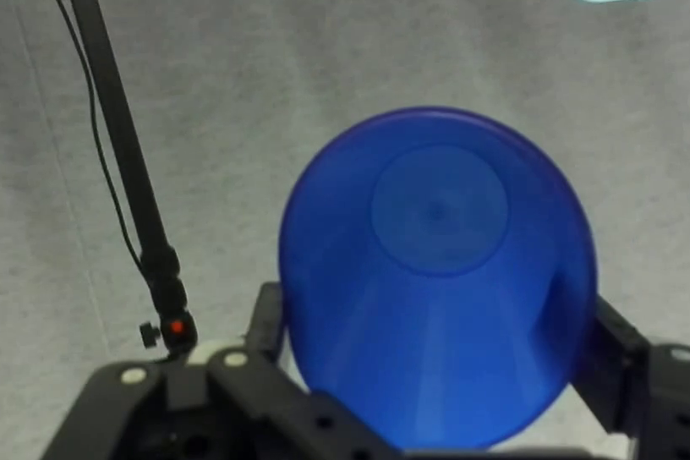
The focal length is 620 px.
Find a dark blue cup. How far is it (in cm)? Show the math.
Location: (436, 280)
Edges: (280, 278), (596, 278)
Size in the image = 596 - 280 = 316 px
Actual size ≈ 7.4 cm
Distance = focal length · actual size / size in the image = 620 · 7.4 / 316 = 14.5 cm
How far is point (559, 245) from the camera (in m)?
0.145
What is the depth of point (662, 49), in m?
1.175
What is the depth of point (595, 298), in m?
0.142
